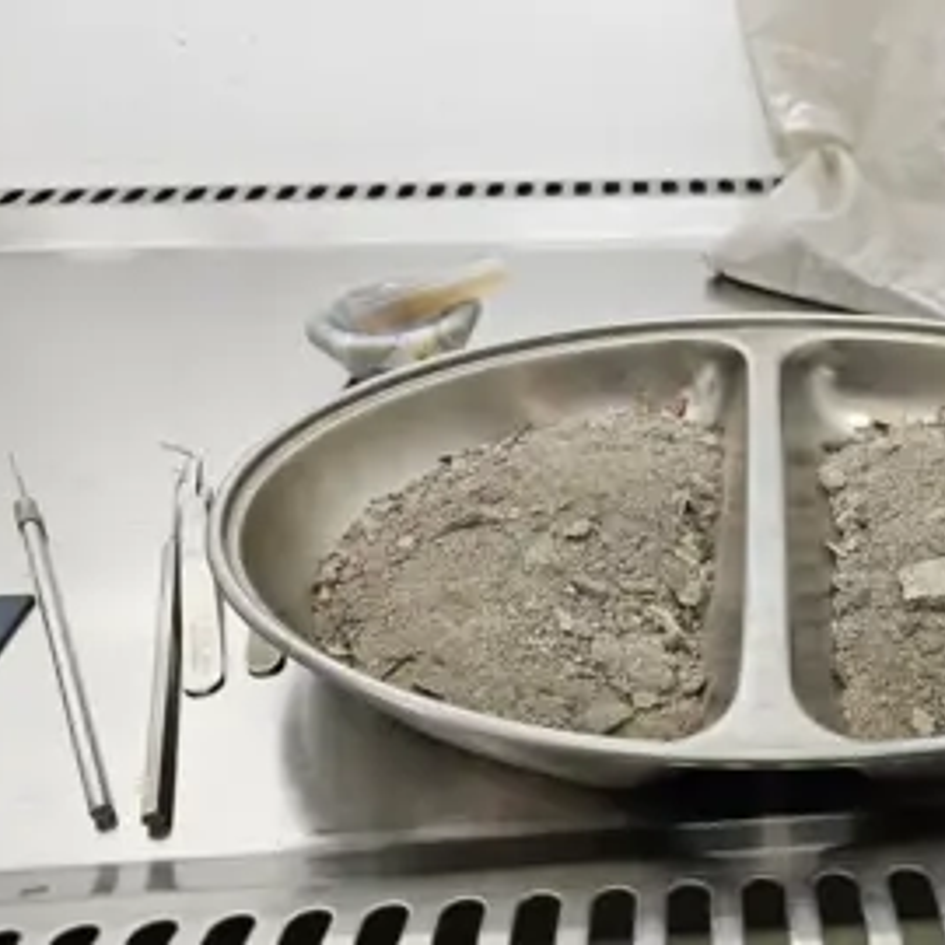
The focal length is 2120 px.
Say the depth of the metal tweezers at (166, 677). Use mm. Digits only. 632
